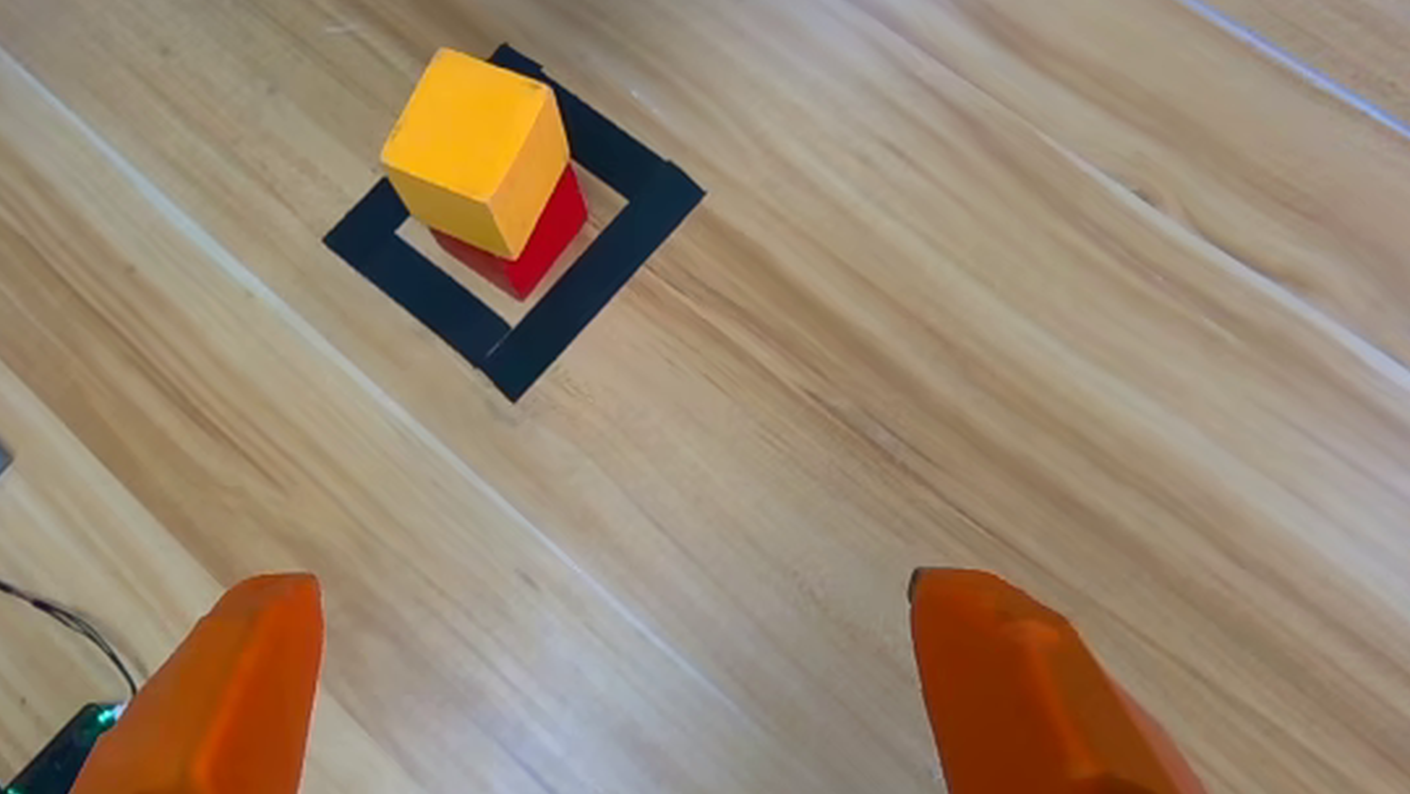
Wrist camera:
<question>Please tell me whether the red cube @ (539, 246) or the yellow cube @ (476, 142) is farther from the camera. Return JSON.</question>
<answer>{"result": "red cube"}</answer>
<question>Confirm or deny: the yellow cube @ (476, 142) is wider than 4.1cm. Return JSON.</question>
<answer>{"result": true}</answer>
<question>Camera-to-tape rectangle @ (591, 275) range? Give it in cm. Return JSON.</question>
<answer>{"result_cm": 36.7}</answer>
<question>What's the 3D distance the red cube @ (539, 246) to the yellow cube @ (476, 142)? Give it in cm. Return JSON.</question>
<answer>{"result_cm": 5.6}</answer>
